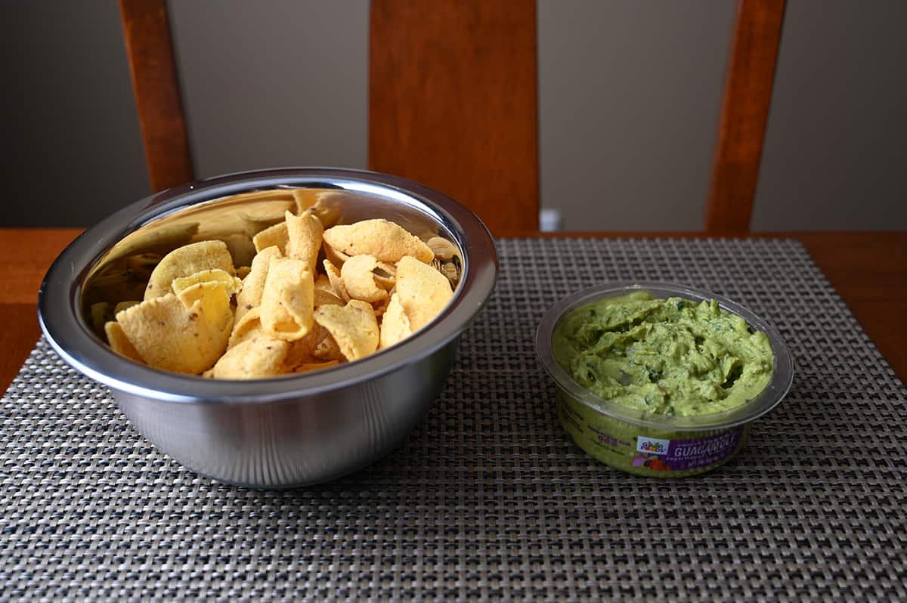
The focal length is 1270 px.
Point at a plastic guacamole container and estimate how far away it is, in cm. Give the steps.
Location: (653, 429)
Opposite edges: (543, 366), (771, 409)
Size in pixels = √((771 - 543)² + (409 - 366)²) = 232 px
Physical size ≈ 11.1 cm
Depth = focal length × physical size / size in pixels = 1270 × 11.1 / 232 = 60.8 cm
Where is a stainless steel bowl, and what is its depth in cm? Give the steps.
Location: (281, 404)
Opposite edges: (49, 339), (473, 317)
Size in pixels = √((473 - 49)² + (339 - 317)²) = 425 px
Physical size ≈ 19.0 cm
Depth = focal length × physical size / size in pixels = 1270 × 19.0 / 425 = 56.8 cm
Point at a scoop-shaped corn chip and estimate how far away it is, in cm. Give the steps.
Location: (181, 328)
Opposite edges: (128, 339), (232, 317)
Size in pixels = √((232 - 128)² + (339 - 317)²) = 106 px
Physical size ≈ 4.8 cm
Depth = focal length × physical size / size in pixels = 1270 × 4.8 / 106 = 57.5 cm
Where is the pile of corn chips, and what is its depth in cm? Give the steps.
Location: (286, 299)
Opposite edges: (103, 332), (449, 264)
Size in pixels = √((449 - 103)² + (332 - 264)²) = 353 px
Physical size ≈ 16.7 cm
Depth = focal length × physical size / size in pixels = 1270 × 16.7 / 353 = 60.1 cm
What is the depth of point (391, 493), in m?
0.601
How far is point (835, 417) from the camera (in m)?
0.650
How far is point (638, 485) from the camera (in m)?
0.606
